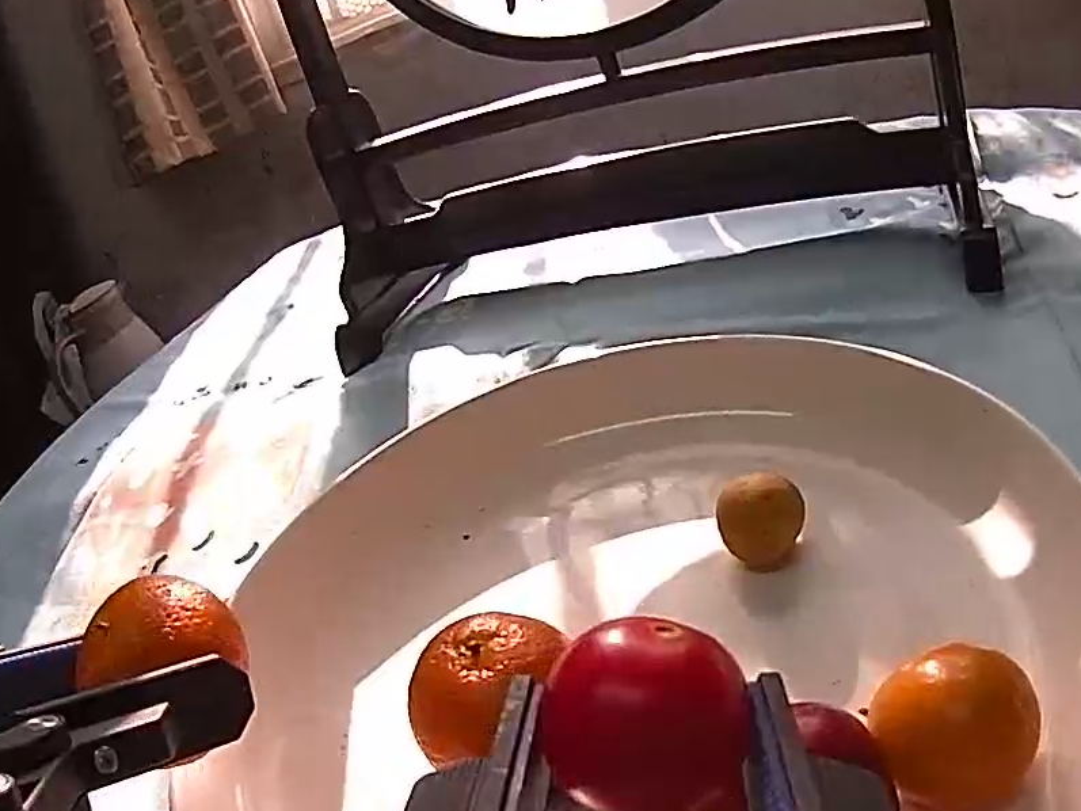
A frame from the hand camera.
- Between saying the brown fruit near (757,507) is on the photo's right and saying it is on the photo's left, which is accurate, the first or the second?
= the first
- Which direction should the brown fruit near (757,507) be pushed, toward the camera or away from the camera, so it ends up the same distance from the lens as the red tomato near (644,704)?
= toward the camera
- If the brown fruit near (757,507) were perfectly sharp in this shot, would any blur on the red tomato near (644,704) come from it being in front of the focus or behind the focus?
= in front of the focus
